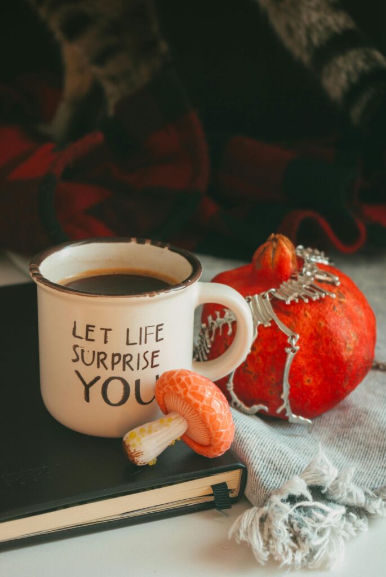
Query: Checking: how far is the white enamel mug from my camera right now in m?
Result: 0.429 m
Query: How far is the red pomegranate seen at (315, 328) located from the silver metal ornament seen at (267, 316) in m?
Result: 0.026 m
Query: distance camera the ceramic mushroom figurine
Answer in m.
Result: 0.430 m
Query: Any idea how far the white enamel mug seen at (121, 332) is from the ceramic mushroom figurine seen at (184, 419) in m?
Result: 0.051 m
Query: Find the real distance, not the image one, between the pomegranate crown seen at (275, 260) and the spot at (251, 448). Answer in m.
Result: 0.106 m
